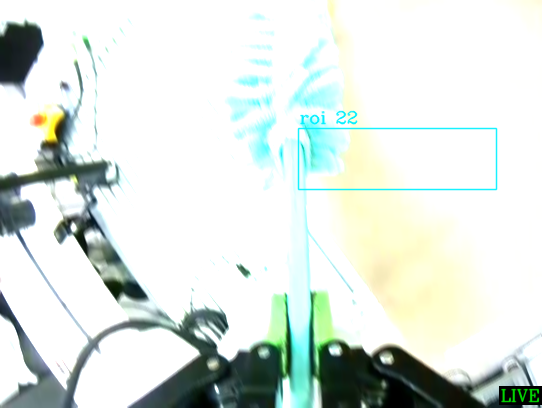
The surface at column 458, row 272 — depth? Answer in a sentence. In this image, the depth of the surface at column 458, row 272 is roughly 39.8 cm.
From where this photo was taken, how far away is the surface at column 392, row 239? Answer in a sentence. The depth of the surface at column 392, row 239 is 42.0 cm.
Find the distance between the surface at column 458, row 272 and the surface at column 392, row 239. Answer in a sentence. The segment joining the surface at column 458, row 272 and the surface at column 392, row 239 has a length of 10.4 cm.
